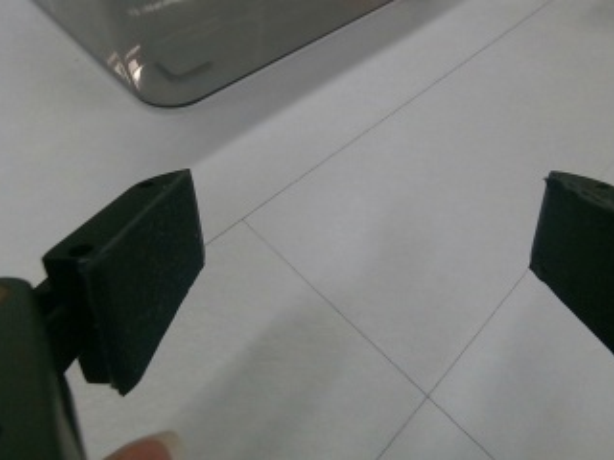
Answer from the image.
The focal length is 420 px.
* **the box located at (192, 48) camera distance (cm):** 22.1
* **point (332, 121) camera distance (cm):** 19.8
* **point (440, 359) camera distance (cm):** 13.7
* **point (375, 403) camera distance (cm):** 13.0
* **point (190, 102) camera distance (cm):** 19.9
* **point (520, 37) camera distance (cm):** 24.2
